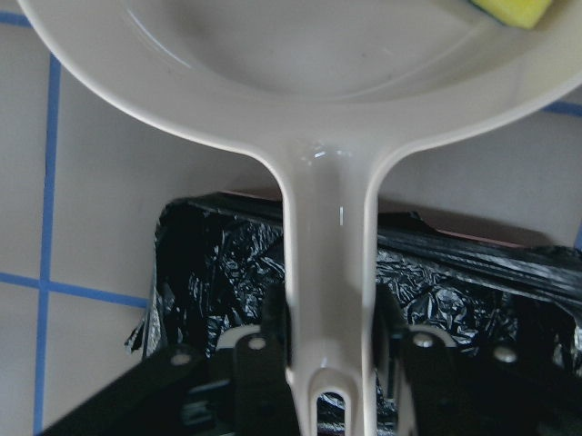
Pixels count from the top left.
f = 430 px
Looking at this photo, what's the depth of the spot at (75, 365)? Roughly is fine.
roughly 0.41 metres
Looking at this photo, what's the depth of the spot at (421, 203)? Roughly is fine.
roughly 0.37 metres
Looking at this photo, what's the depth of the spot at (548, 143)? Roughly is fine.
roughly 0.35 metres
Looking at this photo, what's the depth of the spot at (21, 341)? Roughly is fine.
roughly 0.41 metres
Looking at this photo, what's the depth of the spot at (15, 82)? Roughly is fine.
roughly 0.36 metres
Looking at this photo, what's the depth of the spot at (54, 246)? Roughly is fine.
roughly 0.39 metres
